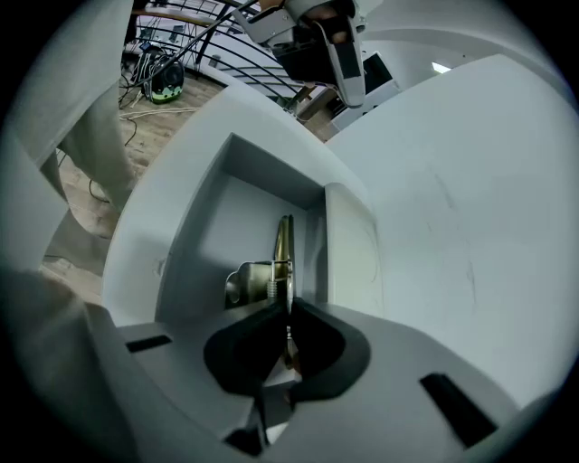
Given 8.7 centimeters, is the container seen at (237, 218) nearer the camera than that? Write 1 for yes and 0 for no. 0
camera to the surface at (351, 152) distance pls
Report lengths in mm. That's 696 millimeters.
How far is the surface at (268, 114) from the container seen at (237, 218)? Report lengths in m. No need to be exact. Estimated: 0.27 meters.
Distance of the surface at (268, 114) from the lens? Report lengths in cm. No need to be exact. 25 centimeters, roughly.
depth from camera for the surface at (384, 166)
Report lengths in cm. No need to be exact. About 52 centimeters from the camera.
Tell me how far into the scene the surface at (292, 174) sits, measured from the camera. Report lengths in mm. Looks like 149 millimeters.
